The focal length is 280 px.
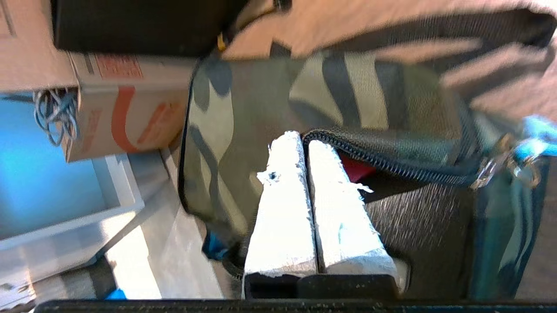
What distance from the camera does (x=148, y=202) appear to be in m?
0.983

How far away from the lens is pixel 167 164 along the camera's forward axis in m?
0.796

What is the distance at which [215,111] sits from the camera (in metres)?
0.273

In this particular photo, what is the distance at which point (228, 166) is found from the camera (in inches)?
10.62

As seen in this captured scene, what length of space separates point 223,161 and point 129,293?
1639 millimetres

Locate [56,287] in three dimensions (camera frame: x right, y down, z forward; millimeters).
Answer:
(-1148, 655, 1433)

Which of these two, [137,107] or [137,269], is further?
[137,269]

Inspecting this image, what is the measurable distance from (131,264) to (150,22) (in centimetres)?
128.3

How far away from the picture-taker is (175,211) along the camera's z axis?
825mm

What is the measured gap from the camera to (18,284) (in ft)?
4.421

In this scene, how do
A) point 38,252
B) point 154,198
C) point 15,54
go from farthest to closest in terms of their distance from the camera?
point 154,198, point 38,252, point 15,54

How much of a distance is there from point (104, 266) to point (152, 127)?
1419mm

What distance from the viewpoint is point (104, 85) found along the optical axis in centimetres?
42.7

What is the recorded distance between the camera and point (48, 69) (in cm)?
39.3

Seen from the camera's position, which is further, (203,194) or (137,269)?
(137,269)

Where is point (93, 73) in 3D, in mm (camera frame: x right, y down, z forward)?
(-283, -130, 421)

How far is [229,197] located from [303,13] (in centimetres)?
27.3

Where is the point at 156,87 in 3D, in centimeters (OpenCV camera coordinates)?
(-21.4, -12.4, 48.4)

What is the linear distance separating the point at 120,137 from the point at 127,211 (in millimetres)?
185

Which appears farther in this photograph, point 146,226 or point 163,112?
point 146,226

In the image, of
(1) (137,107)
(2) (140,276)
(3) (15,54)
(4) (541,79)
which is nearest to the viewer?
(4) (541,79)

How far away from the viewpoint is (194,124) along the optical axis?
29.8cm

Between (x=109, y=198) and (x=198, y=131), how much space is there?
0.736m
